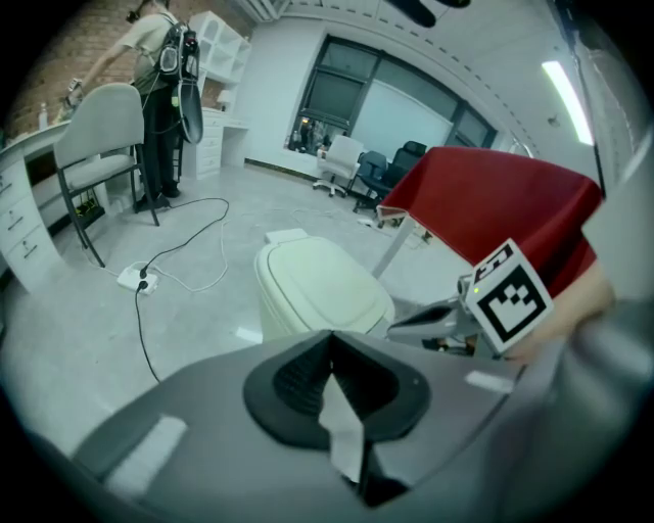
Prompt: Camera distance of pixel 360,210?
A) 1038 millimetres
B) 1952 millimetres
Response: B) 1952 millimetres

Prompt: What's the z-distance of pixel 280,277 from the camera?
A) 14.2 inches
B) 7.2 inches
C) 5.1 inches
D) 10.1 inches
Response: D) 10.1 inches

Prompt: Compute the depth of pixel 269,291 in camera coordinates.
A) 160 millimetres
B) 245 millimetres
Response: B) 245 millimetres

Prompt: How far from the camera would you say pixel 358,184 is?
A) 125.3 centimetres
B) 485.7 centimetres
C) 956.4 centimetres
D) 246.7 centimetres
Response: D) 246.7 centimetres

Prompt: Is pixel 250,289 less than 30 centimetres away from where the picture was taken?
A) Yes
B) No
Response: B) No

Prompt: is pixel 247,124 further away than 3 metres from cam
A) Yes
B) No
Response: B) No

